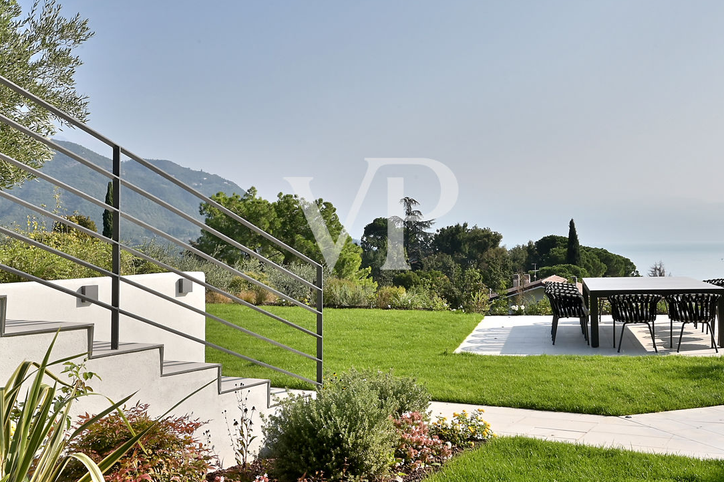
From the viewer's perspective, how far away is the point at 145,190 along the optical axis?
4.04 metres

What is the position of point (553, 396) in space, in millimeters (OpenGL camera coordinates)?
(1948, -1576, -6506)

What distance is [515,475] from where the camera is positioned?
165 inches

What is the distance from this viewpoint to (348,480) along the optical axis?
397 cm

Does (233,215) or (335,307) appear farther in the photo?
(335,307)

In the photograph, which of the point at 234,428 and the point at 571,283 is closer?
the point at 234,428

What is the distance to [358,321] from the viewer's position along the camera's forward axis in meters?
12.5

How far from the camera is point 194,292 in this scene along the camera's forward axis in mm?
5634

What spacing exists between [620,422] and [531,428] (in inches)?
33.9

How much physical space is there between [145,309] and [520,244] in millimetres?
32771

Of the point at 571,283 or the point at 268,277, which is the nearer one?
the point at 571,283

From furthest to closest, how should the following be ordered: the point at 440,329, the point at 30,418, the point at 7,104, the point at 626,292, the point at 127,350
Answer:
the point at 440,329 → the point at 626,292 → the point at 7,104 → the point at 127,350 → the point at 30,418

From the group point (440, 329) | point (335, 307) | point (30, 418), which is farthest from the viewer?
point (335, 307)

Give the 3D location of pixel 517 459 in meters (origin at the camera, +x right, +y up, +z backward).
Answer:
(1.10, -1.53, -4.53)

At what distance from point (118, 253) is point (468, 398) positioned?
411 centimetres

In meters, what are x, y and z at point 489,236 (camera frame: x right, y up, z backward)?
(7.10, 0.24, -35.36)

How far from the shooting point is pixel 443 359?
28.6 ft

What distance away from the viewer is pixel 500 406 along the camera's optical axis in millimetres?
6324

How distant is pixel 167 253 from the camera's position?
8.93 metres

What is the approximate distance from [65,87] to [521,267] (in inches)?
1206

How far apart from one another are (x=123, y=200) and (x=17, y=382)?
238cm

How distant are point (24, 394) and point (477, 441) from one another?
3269mm

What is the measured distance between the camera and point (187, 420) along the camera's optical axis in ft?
13.2
